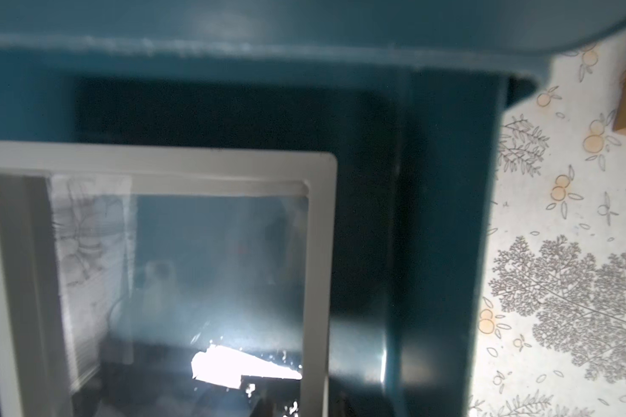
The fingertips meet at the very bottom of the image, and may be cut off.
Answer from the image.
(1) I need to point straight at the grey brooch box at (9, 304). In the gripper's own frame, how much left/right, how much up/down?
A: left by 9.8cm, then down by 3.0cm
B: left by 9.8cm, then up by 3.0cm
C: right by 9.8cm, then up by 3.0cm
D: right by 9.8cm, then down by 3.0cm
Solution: B: left by 9.8cm, then up by 3.0cm
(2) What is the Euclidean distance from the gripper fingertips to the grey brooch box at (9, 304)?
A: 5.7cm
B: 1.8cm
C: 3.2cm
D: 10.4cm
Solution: D: 10.4cm
